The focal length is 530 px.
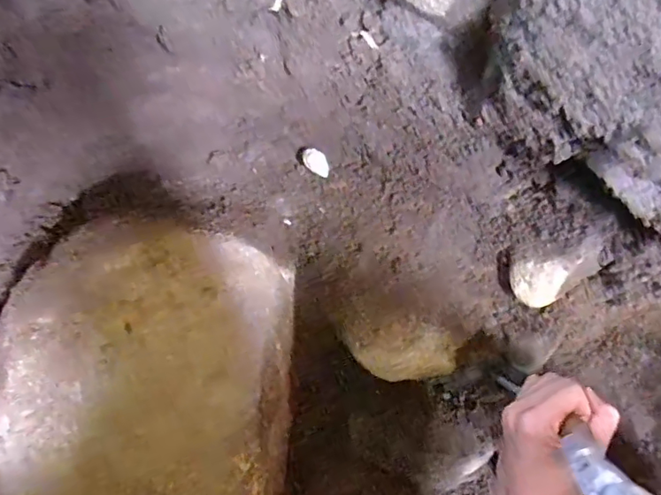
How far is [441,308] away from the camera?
461 mm

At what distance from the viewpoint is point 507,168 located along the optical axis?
45.7 centimetres

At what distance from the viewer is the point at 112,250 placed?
396 millimetres

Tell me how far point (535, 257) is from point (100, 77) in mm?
387

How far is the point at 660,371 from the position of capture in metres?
0.50

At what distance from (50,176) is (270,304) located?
8.44 inches

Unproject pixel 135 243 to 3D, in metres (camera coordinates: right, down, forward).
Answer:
(-0.139, -0.002, 0.401)

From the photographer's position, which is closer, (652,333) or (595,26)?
(595,26)

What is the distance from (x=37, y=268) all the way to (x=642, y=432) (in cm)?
54.8

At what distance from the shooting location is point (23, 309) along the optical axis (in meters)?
0.39

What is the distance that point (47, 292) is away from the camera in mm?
385

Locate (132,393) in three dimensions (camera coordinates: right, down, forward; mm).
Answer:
(-132, 100, 369)

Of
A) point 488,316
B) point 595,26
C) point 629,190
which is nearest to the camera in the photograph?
point 595,26

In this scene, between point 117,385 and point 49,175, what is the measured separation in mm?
200

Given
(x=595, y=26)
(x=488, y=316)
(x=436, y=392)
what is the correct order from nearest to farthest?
(x=595, y=26) < (x=488, y=316) < (x=436, y=392)

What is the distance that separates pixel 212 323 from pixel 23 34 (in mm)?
245

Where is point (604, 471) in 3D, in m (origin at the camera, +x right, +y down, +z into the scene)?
(0.168, 0.137, 0.303)

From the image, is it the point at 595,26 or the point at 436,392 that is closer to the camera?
the point at 595,26

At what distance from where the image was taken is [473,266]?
473 millimetres

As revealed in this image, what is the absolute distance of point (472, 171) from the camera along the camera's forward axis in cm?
46.6

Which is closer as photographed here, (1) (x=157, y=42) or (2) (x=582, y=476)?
(2) (x=582, y=476)

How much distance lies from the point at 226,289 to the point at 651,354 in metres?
0.42

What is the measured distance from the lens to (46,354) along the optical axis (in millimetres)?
379
